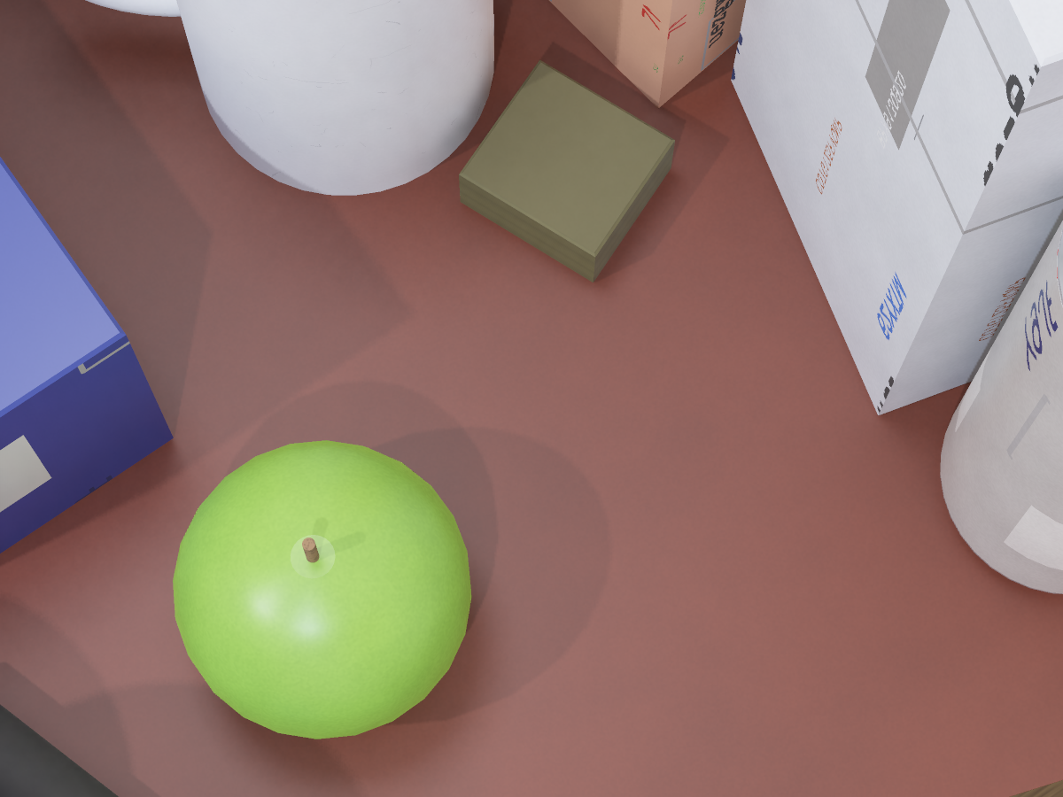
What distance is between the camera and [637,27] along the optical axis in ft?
1.811

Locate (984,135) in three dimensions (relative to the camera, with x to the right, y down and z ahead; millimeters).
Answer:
(74, -43, 420)

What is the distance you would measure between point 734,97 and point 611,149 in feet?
0.128

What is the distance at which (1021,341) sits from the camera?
1.510 ft

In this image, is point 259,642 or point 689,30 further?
point 689,30

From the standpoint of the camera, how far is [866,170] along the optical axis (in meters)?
0.497

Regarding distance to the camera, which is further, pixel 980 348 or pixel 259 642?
pixel 980 348

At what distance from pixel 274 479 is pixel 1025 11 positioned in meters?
0.185

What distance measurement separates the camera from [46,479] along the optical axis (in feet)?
1.727

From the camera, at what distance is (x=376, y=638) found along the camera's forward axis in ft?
1.613

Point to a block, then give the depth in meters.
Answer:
(566, 170), 0.555 meters

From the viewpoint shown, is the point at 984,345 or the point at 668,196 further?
the point at 668,196

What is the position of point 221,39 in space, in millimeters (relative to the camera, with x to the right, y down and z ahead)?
(-62, -72, 510)

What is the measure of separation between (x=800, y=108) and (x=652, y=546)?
0.098 metres

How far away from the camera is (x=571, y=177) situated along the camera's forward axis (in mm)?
555

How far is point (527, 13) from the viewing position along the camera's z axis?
0.585m

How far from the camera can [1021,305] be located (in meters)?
0.465

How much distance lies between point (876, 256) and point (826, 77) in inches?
1.48
